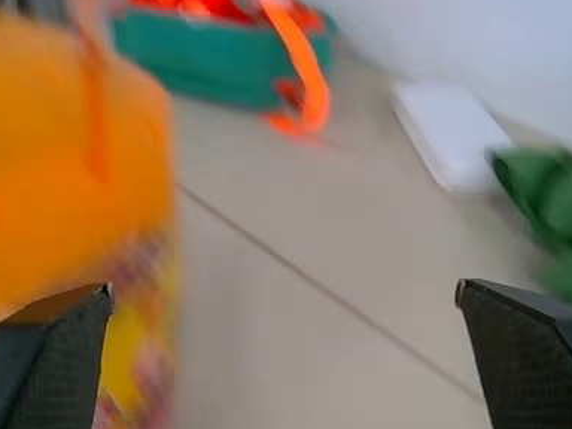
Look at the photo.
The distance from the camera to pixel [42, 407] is 6.7 centimetres.
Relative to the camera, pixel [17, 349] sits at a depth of 6.9 centimetres.
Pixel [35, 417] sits 6.5 centimetres from the camera.
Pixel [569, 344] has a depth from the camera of 7.1 centimetres.
